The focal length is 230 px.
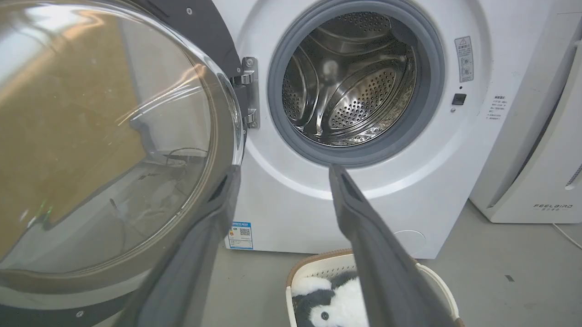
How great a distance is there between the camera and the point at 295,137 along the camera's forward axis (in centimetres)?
48.4

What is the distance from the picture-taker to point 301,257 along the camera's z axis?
0.65 meters

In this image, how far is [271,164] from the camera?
20.26 inches

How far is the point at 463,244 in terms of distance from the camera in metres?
0.71

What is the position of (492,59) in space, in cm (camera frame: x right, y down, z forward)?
(34.9, -18.0, 36.7)

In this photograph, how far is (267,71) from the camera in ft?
1.37

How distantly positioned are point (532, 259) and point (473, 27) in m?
0.75

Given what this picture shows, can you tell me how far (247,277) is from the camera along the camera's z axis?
60.7 cm

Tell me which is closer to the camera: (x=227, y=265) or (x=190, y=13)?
(x=190, y=13)

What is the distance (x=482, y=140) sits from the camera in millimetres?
441

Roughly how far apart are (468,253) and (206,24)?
0.90 metres

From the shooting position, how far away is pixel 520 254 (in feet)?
2.20

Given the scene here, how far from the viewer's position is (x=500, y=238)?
73.2 centimetres

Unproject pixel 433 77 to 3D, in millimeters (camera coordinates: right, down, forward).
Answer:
(263, -160, 403)

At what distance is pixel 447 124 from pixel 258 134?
1.284ft

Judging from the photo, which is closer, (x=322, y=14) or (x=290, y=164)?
(x=322, y=14)

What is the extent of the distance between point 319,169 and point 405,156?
19.0 centimetres

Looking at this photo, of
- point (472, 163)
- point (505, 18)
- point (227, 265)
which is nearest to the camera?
point (505, 18)

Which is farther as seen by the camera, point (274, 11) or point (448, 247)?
point (448, 247)

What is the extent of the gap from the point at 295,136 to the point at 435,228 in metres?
0.43

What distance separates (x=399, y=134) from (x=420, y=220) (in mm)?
237

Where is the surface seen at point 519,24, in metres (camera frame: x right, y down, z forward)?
(0.375, -0.228, 0.337)

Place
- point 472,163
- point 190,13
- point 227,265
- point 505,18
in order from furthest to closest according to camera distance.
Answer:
point 227,265 > point 472,163 > point 505,18 > point 190,13
